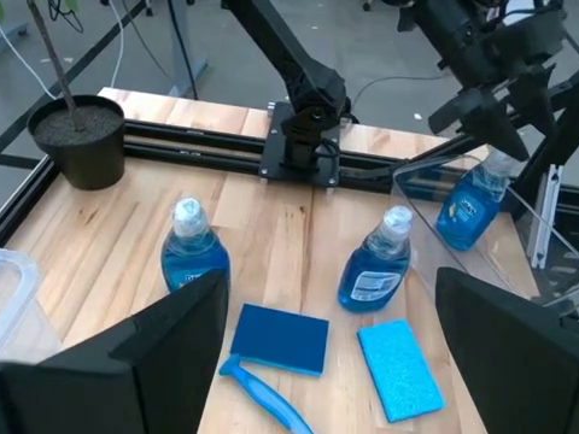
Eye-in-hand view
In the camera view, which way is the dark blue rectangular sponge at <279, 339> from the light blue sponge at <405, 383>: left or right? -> Left
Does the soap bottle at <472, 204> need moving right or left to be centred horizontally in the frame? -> Left
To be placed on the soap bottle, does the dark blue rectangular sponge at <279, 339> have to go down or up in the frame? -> Up
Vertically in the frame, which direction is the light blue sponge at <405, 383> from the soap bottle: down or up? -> Down
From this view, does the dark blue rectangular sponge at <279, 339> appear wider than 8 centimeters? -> Nope
